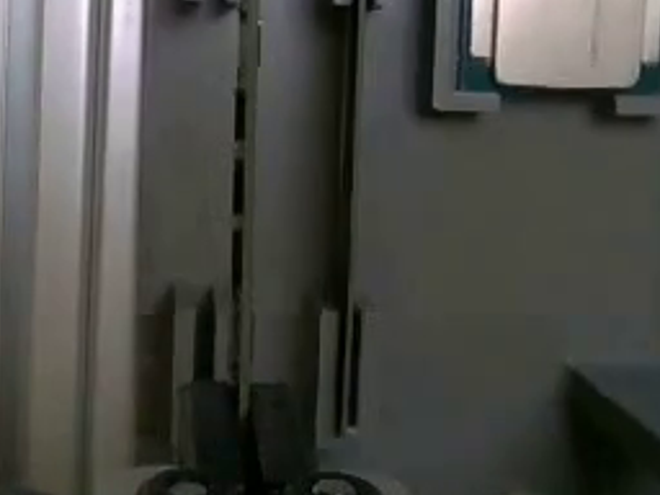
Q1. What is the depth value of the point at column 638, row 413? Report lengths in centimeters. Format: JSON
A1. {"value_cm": 26.2}

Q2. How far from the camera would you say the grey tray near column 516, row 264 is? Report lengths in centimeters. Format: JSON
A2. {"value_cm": 28.6}

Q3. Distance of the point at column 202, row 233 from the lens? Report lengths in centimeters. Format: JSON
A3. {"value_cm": 26.9}

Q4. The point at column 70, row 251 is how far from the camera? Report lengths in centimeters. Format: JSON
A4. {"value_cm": 26.9}

